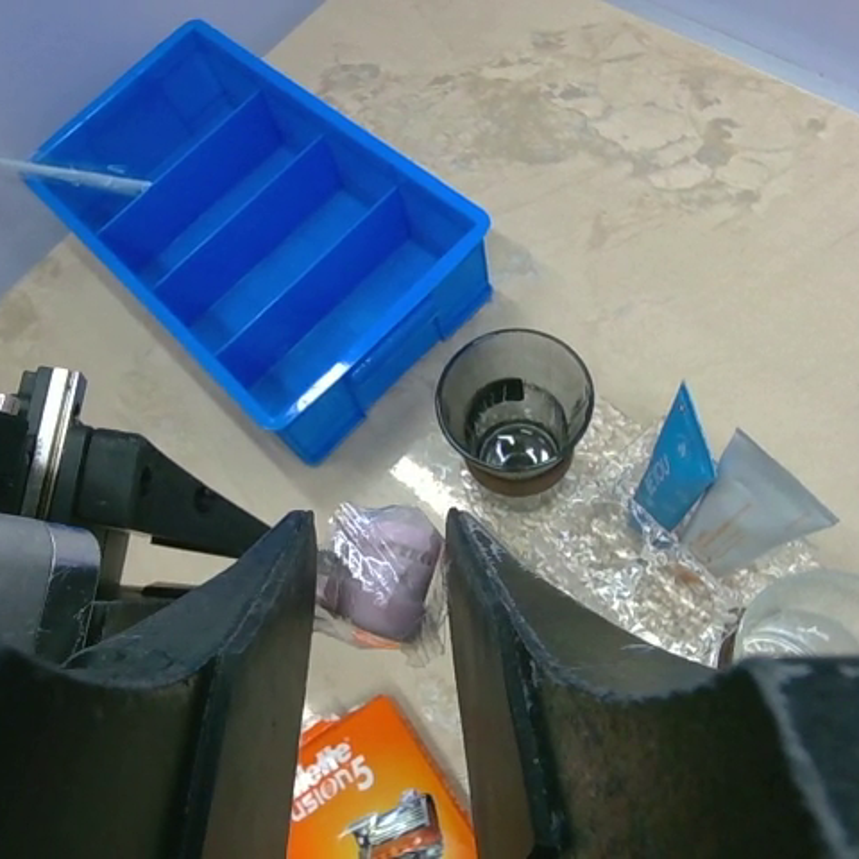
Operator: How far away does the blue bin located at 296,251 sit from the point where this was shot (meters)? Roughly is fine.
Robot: The depth is 0.57m.
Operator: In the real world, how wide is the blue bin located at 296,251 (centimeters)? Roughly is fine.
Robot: About 20cm.
